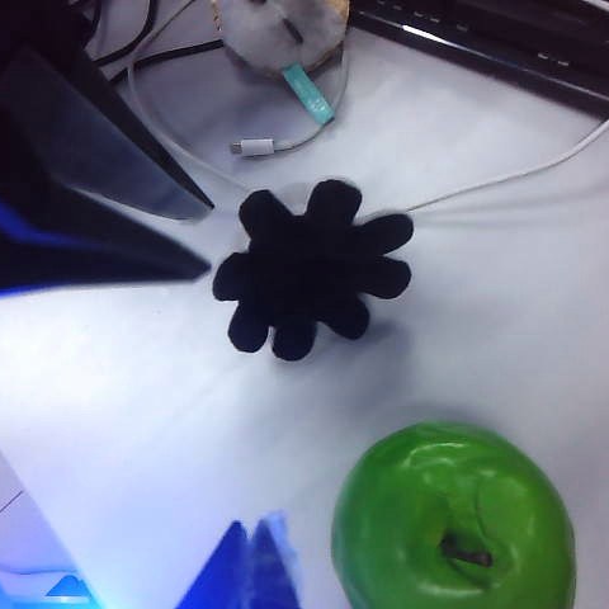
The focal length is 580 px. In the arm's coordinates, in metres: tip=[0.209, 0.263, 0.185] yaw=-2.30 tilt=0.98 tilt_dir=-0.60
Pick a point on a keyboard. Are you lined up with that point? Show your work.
Keyboard: pixel (563, 50)
Where the gripper would land, going straight down: (336, 545)
Offset right in the picture ~ 0.107 m
Offset up in the picture ~ 0.222 m
Picture right, in the arm's axes = (cos(yaw), sin(yaw)) = (cos(-2.30), sin(-2.30)) = (-0.666, -0.746)
Picture up, in the arm's axes = (-sin(yaw), cos(yaw)) = (0.746, -0.666)
Move = offset right * picture right + offset up * picture up = 0.107 * (-0.666, -0.746) + 0.222 * (0.746, -0.666) = (0.094, -0.228) m
Target = tip + move = (0.209, 0.263) + (0.094, -0.228) = (0.303, 0.035) m
Distance to move = sqrt(0.094**2 + (-0.228)**2) = 0.247 m
Lined up (within 0.02 m)? 0.247 >= 0.02, so no
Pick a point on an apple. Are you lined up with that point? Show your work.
Apple: pixel (451, 520)
Where the gripper would land, going straight down: (336, 545)
Offset right in the picture ~ 0.037 m
Offset up in the picture ~ 0.008 m
Picture right, in the arm's axes = (cos(yaw), sin(yaw)) = (cos(-2.30), sin(-2.30)) = (-0.666, -0.746)
Picture up, in the arm's axes = (-sin(yaw), cos(yaw)) = (0.746, -0.666)
Move = offset right * picture right + offset up * picture up = 0.037 * (-0.666, -0.746) + 0.008 * (0.746, -0.666) = (-0.019, -0.033) m
Target = tip + move = (0.209, 0.263) + (-0.019, -0.033) = (0.190, 0.230) m
Distance to move = sqrt((-0.019)**2 + (-0.033)**2) = 0.038 m
Lined up (within 0.02 m)? 0.038 >= 0.02, so no
